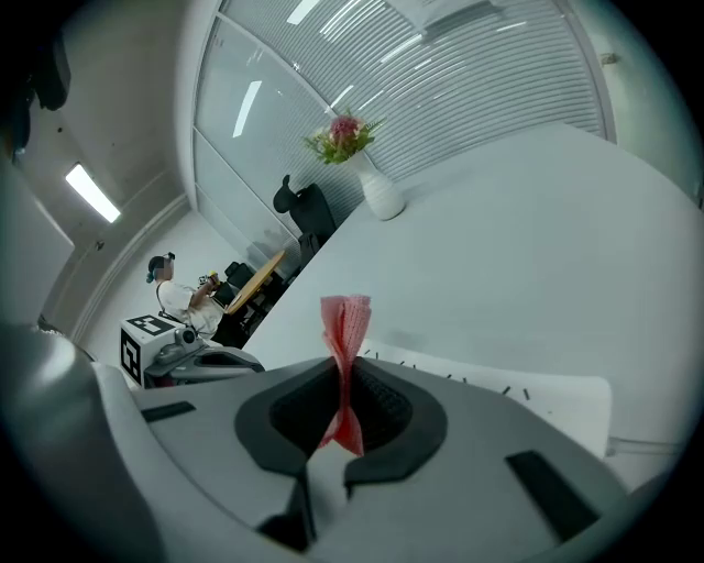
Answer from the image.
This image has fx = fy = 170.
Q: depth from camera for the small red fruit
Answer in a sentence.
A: I don't see the small red fruit anywhere in the frame.
Q: What's farther from the viewpoint: pixel (275, 225) or pixel (469, 275)? Answer in a sentence.
A: Pixel (275, 225) is the more distant one.
Q: Find the depth of pixel (327, 178). Answer in a sentence.
A: It's roughly 98.2 centimetres from the lens.
Q: At which pixel can you see the cloth, and how far away, in cm?
A: (345, 326), 10.0 centimetres
